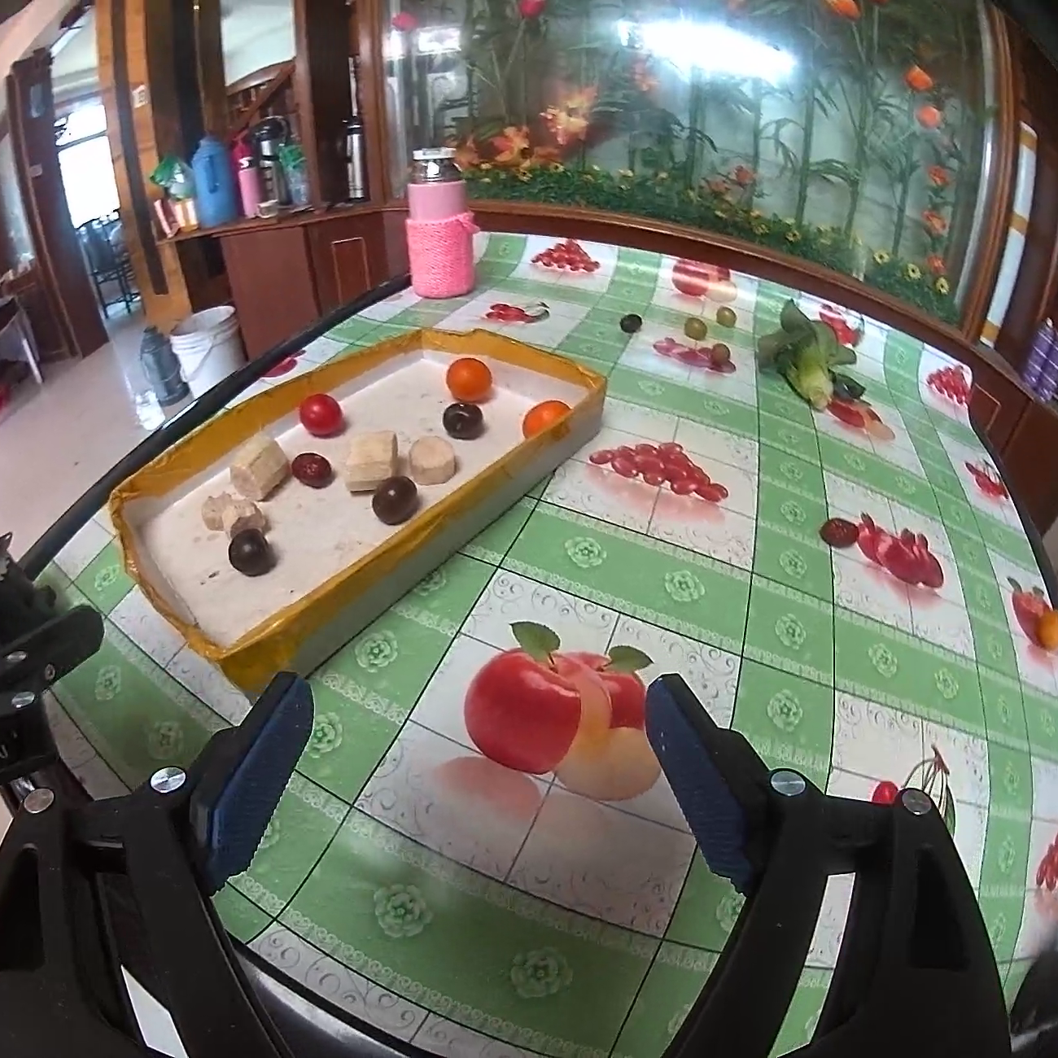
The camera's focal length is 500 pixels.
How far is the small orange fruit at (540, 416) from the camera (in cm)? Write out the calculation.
Physical size: about 3.2 cm
Endpoints: (521, 427), (565, 403)
Size in pixels = sqrt((565 - 521)^2 + (427 - 403)^2) = 50 px
Depth = focal length * physical size / size in pixels = 500 * 3.2 / 50 = 32.0 cm
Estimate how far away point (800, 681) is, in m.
0.206
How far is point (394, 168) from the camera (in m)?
1.208
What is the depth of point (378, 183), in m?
1.226
